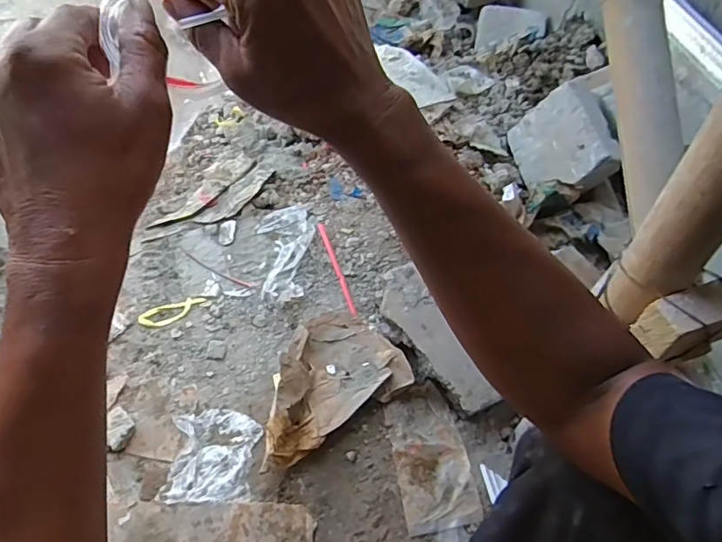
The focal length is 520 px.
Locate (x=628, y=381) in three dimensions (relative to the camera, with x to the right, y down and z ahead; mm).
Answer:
(157, 65, 316)

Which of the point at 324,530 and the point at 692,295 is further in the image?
the point at 324,530

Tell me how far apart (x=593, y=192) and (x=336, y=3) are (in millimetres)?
994

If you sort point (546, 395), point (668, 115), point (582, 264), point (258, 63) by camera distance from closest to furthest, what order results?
point (258, 63) → point (546, 395) → point (668, 115) → point (582, 264)

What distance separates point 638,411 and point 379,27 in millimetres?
1655

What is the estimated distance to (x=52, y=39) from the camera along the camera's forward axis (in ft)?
0.741

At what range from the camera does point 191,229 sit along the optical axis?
1.046 m

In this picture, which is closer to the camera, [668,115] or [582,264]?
[668,115]

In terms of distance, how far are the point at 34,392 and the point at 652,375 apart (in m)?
0.320

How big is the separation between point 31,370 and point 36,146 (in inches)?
3.84

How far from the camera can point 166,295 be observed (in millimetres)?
963

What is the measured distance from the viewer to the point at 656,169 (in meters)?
0.593

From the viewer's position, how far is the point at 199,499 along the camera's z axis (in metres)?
0.764

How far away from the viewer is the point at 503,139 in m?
1.303

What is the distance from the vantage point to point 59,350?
0.229 metres

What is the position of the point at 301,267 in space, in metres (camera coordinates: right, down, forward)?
(-0.114, -0.006, 0.999)

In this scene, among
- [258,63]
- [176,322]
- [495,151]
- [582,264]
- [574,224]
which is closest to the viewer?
[258,63]

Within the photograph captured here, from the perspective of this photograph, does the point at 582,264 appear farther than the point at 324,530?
Yes

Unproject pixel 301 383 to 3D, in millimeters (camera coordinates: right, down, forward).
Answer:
(-94, 178, 827)

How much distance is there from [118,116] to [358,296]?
761 millimetres

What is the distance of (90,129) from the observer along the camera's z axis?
0.225m

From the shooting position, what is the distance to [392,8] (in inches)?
70.91

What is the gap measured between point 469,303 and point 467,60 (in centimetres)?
135.3
